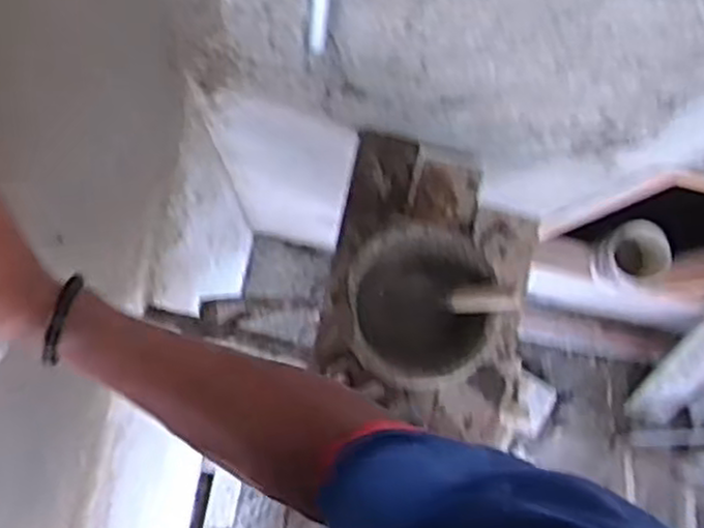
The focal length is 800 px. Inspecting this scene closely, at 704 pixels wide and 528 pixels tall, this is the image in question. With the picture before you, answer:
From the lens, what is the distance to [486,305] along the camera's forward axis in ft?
4.25

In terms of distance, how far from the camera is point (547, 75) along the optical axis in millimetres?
1058

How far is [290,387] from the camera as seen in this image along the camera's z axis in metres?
0.49

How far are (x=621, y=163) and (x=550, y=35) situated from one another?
460mm

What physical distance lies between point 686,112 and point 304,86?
58.4 centimetres

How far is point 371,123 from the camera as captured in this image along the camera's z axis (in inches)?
54.52

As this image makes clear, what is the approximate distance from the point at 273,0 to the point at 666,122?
0.56m

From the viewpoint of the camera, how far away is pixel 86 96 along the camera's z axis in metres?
0.89

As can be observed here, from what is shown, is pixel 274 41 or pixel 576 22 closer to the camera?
pixel 576 22

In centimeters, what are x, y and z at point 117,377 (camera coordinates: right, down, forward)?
(-14.8, 7.2, 50.1)

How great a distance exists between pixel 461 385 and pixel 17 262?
1.00 m

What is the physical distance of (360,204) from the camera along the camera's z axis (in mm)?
1423

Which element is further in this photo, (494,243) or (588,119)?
(494,243)

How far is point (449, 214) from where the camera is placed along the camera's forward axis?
145.7cm

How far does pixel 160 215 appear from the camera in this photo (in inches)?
55.27

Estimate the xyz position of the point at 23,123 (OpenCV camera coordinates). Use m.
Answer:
(-0.320, -0.136, 0.774)

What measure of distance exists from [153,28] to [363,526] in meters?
0.86

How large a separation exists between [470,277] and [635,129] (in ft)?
1.09

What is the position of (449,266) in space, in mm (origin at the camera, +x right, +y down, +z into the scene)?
(158, 4, 1293)

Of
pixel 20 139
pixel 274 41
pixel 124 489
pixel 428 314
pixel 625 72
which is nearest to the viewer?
pixel 20 139

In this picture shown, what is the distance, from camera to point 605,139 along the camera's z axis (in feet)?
4.17

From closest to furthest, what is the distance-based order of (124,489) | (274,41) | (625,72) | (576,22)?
1. (576,22)
2. (625,72)
3. (274,41)
4. (124,489)
